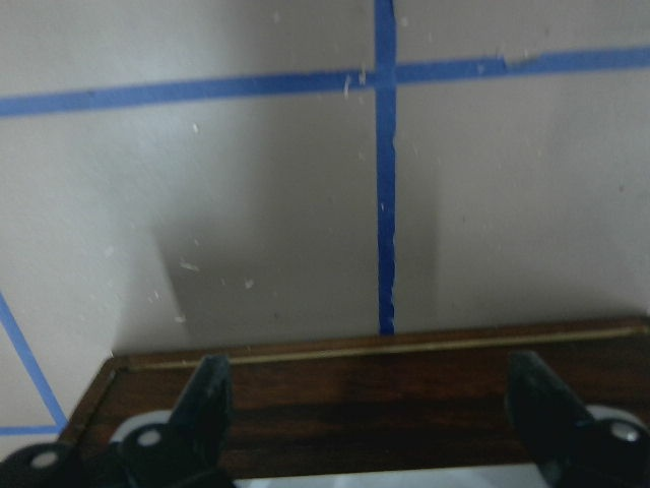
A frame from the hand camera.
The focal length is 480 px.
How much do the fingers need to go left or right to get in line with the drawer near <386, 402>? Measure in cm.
right 1.5 cm
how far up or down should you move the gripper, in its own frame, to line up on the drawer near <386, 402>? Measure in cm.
down 6.7 cm
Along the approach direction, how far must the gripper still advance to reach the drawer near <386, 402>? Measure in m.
0.087 m
